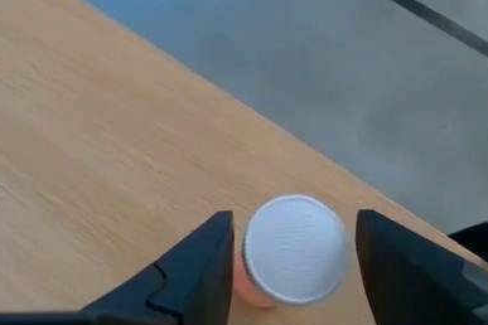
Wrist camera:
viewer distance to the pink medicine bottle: 10 cm
